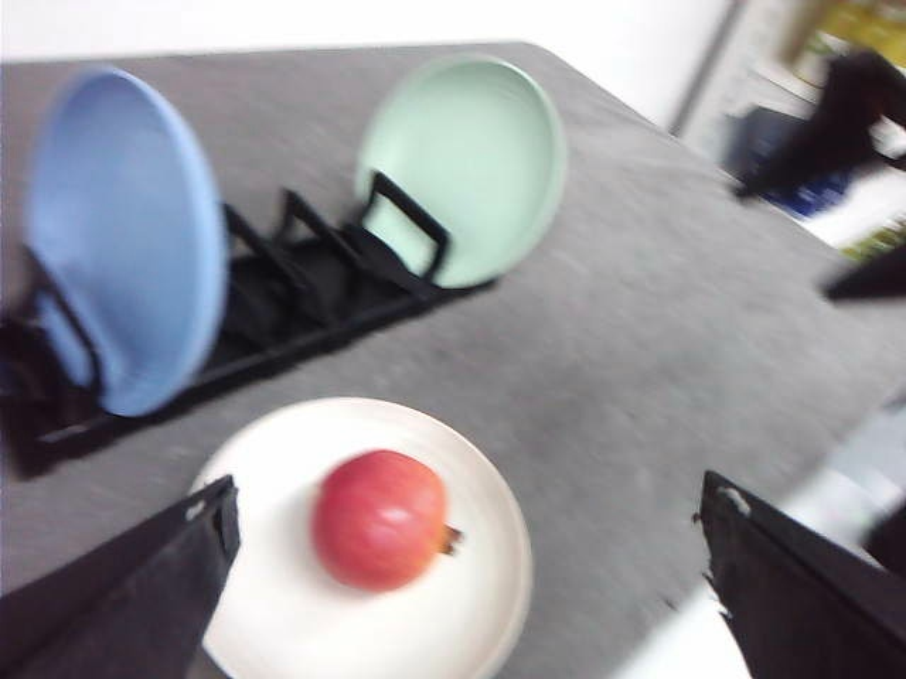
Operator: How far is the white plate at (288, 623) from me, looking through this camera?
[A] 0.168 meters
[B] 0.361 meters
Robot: B
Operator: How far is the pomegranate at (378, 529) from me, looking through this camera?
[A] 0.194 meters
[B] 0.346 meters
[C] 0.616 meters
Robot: B
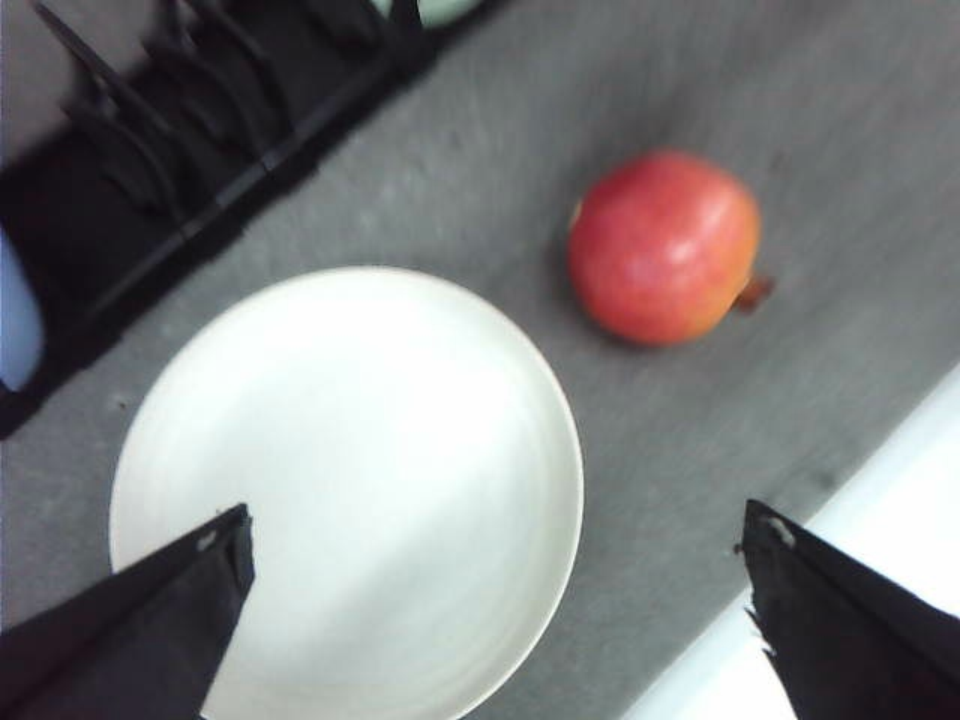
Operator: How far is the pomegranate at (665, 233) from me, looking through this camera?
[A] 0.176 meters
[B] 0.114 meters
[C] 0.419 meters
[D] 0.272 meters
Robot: D
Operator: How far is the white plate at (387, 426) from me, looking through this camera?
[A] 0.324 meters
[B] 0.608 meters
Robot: A
